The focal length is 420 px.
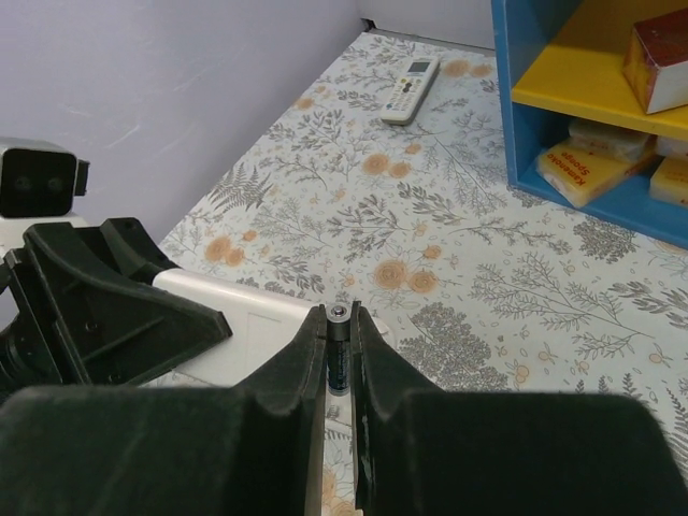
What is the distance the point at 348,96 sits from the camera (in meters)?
0.704

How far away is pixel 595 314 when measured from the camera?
39.6 cm

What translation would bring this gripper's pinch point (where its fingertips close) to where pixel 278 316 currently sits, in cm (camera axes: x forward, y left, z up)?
(4.1, 2.8, -0.5)

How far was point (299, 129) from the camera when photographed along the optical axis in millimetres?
708

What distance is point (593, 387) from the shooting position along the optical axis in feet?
1.203

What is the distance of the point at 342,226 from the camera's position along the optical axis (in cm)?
56.6

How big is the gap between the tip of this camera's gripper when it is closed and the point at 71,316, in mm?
154

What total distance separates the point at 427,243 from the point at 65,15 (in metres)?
0.521

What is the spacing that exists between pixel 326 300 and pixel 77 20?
466mm

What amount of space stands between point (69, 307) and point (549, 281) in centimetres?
41.0

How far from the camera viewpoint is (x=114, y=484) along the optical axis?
30mm

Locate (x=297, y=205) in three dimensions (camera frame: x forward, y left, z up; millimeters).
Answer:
(617, 69, 83)

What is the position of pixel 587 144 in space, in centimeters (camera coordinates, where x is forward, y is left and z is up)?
(42.9, -24.9, 12.1)

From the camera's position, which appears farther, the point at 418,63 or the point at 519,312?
the point at 418,63

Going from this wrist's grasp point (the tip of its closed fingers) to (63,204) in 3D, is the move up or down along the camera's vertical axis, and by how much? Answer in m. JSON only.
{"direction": "up", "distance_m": 0.055}

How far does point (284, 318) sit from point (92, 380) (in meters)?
0.108

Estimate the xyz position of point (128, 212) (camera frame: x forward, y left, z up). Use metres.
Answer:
(0.671, 0.345, 0.081)

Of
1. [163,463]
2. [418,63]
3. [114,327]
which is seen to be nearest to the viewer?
[163,463]

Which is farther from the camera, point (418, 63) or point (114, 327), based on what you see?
point (418, 63)

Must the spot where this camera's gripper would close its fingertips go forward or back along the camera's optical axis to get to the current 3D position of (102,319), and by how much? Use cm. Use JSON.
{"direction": "forward", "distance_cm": 7.3}

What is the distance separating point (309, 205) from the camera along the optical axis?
60.8 centimetres

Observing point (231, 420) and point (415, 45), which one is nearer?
point (231, 420)

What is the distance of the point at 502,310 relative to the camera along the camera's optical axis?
1.412 feet

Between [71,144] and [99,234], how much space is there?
0.415m

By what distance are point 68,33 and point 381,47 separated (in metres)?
0.473

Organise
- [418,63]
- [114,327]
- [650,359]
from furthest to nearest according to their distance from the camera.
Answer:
[418,63] → [650,359] → [114,327]

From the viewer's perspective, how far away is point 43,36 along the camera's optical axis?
1.657 feet
